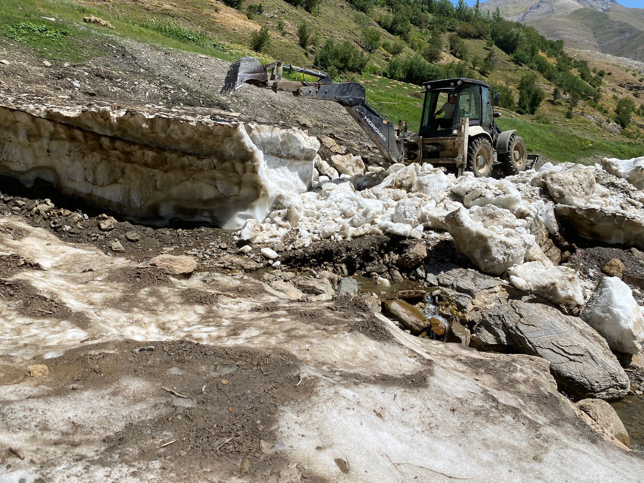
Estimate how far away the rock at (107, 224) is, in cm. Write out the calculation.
Edges: (97, 223), (117, 223)
Real size ≈ 29.8 cm
Apparent size = 117 - 97 = 20 px
Focal length ≈ 470 px
Distance = focal length × real size / apparent size = 470 × 29.8 / 20 = 700.3 cm
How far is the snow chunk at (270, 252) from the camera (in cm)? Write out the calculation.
Edges: (261, 248), (277, 258)
Real size ≈ 28.8 cm
Apparent size = √((277 - 261)² + (258 - 248)²) = 19 px
Distance = focal length × real size / apparent size = 470 × 28.8 / 19 = 712.4 cm
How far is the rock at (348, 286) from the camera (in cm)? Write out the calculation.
Edges: (338, 287), (358, 287)
Real size ≈ 27.4 cm
Apparent size = 358 - 338 = 20 px
Distance = focal length × real size / apparent size = 470 × 27.4 / 20 = 643.9 cm
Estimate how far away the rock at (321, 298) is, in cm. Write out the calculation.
Edges: (307, 300), (332, 295)
Real size ≈ 30.3 cm
Apparent size = √((332 - 307)² + (300 - 295)²) = 25 px
Distance = focal length × real size / apparent size = 470 × 30.3 / 25 = 569.6 cm
